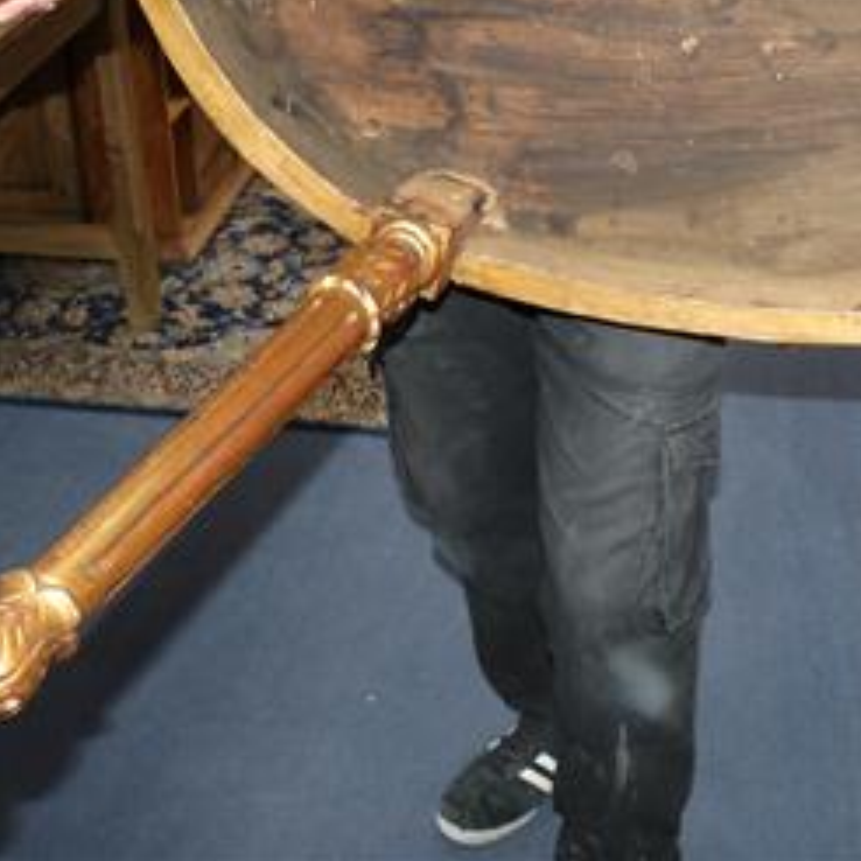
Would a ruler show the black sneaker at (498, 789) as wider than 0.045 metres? yes
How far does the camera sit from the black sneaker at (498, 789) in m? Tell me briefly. Close to 2.65 metres.
